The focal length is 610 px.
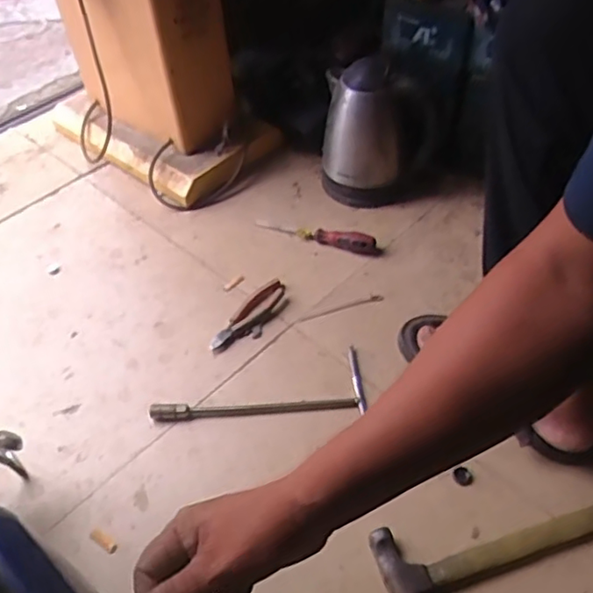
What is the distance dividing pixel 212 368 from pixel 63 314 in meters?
0.278

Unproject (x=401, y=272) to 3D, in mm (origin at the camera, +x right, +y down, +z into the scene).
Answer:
(175, -40, 1024)

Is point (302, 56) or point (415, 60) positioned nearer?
point (415, 60)

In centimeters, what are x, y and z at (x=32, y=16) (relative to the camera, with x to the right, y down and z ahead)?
(-90.7, -96.1, 210.8)

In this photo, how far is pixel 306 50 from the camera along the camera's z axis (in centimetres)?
134.2

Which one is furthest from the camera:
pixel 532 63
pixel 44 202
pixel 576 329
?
pixel 44 202

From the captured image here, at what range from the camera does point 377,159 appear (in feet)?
3.547

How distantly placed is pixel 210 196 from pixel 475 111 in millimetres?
504

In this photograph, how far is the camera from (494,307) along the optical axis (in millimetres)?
426

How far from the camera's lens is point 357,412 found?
2.764 ft

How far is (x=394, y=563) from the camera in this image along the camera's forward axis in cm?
68.2

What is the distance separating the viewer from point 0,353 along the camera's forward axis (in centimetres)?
94.0

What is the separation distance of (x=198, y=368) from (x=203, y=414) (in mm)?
82

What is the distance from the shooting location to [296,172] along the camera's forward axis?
4.029ft

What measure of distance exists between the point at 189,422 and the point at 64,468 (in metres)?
0.171

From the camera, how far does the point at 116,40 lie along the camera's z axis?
48.60 inches

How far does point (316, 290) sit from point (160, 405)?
0.314 meters

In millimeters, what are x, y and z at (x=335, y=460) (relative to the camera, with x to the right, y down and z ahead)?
(27, 115, 430)

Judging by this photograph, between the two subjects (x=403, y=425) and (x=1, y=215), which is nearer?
(x=403, y=425)

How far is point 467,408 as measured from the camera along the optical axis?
427mm

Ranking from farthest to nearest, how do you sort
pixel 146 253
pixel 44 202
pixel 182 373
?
pixel 44 202, pixel 146 253, pixel 182 373

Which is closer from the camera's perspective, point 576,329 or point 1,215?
point 576,329

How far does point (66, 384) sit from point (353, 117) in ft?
2.080
